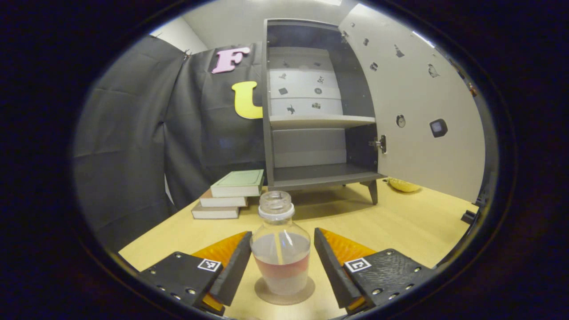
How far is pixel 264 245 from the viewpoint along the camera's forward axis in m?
0.109

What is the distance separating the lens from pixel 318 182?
1.282ft

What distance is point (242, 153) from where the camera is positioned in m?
0.821

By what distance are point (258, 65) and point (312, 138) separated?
0.785 m

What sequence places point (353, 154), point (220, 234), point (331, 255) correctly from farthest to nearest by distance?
1. point (353, 154)
2. point (220, 234)
3. point (331, 255)

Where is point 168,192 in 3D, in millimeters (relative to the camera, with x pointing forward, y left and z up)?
(723, 796, -236)

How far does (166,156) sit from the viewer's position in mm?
724

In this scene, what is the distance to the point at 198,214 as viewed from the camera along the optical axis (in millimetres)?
418

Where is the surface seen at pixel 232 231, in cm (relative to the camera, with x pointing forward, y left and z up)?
(36.5, 15.4, -23.7)

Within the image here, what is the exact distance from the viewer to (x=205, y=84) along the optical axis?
30.13 inches

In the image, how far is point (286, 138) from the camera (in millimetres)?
647

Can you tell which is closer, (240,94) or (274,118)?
(274,118)

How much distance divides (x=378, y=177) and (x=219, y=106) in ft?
3.120

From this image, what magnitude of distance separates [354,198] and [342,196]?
2.15 inches

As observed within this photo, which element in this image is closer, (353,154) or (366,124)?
(366,124)

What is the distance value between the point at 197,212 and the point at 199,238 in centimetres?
13.7

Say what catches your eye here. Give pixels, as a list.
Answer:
- round brown coaster [284,299]

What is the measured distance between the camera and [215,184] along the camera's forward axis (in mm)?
471
